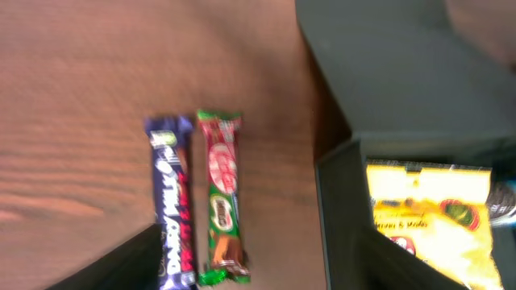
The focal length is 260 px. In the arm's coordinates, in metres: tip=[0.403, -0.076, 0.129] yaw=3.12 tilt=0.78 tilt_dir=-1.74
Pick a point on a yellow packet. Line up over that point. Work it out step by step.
Yellow packet: pixel (430, 213)
Spot straight below the gripper: (236, 233)
Error right in the picture ≈ 0.145 m
Error up in the picture ≈ 0.016 m
Picture right, in the arm's axes = (cos(yaw), sin(yaw)) = (cos(3.12), sin(3.12)) = (-1.000, 0.022)
Picture up, in the arm's axes = (-sin(yaw), cos(yaw)) = (-0.022, -1.000)
Move = error right × picture right + error up × picture up = 0.145 × (-1.000, 0.022) + 0.016 × (-0.022, -1.000) = (-0.145, -0.013) m
Target = tip + move = (0.403, -0.076) + (-0.145, -0.013) = (0.258, -0.089) m
Length of the move = √((-0.145)² + (-0.013)²) = 0.146 m
Lined up to begin with (within 0.02 m)? 0.146 ≥ 0.02, so no
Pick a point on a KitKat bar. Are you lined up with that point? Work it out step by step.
KitKat bar: pixel (219, 124)
Spot straight below the gripper: (236, 233)
Error right in the picture ≈ -0.018 m
Error up in the picture ≈ 0.091 m
Picture right, in the arm's axes = (cos(yaw), sin(yaw)) = (cos(3.12), sin(3.12)) = (-1.000, 0.022)
Picture up, in the arm's axes = (-sin(yaw), cos(yaw)) = (-0.022, -1.000)
Move = error right × picture right + error up × picture up = -0.018 × (-1.000, 0.022) + 0.091 × (-0.022, -1.000) = (0.016, -0.091) m
Target = tip + move = (0.403, -0.076) + (0.016, -0.091) = (0.419, -0.167) m
Length of the move = √(0.016² + (-0.091)²) = 0.092 m
Lined up (within 0.02 m)? 0.092 ≥ 0.02, so no
